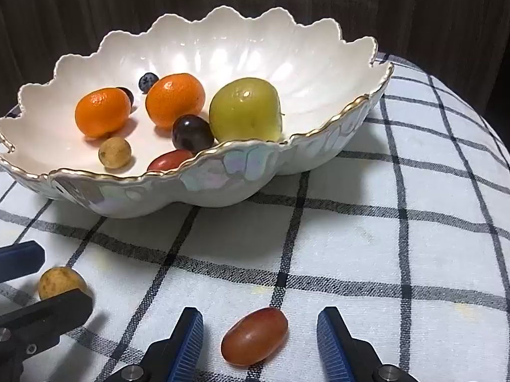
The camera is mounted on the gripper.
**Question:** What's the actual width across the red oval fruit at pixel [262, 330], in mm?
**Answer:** 18 mm

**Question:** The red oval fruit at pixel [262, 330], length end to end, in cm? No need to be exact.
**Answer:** 3 cm

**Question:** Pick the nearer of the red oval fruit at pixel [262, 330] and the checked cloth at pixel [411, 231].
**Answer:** the red oval fruit

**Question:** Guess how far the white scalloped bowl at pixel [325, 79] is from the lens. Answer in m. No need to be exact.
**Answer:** 0.22 m

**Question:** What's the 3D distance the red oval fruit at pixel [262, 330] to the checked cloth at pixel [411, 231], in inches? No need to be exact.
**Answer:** 4 in

